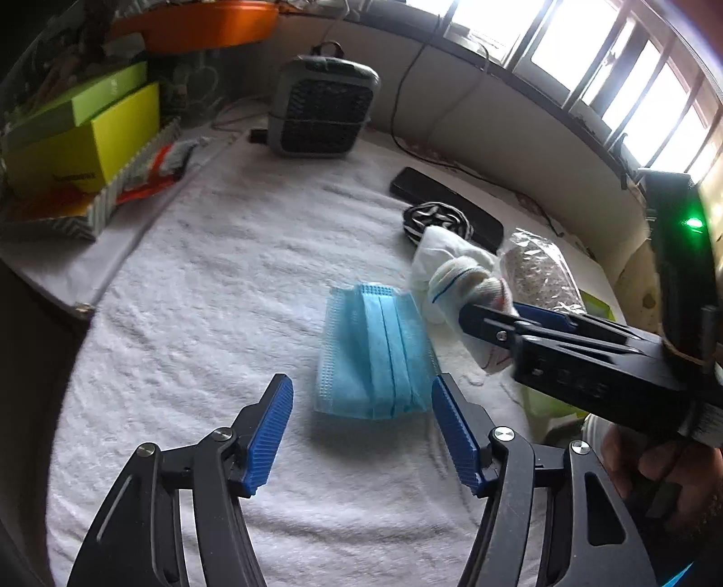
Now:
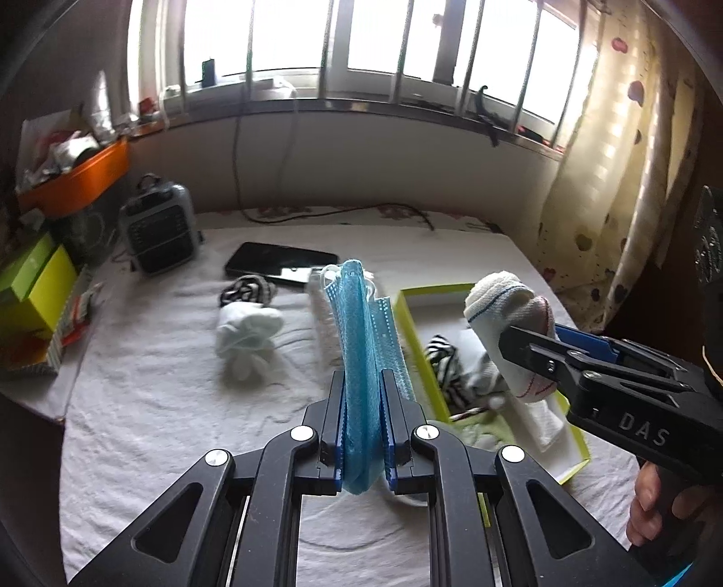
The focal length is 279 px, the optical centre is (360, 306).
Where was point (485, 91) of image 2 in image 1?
[624, 139]
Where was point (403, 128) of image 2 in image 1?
[564, 136]
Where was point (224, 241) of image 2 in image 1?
[377, 156]
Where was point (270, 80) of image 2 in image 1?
[466, 29]
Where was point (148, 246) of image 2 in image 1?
[308, 117]
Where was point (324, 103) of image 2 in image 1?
[511, 78]
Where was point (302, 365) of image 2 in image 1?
hidden
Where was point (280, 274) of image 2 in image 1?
hidden
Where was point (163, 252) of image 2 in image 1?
[319, 133]
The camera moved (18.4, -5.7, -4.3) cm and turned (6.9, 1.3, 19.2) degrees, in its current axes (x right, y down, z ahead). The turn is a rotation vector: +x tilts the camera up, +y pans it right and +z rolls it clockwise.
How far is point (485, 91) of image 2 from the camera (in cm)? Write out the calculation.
In image 1: (624, 139)
Lens distortion: too large to triangulate
Estimated depth ≈ 44.6 cm
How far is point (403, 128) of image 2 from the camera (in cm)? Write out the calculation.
In image 1: (564, 136)
Lens distortion: too large to triangulate
Estimated depth ≈ 45.6 cm
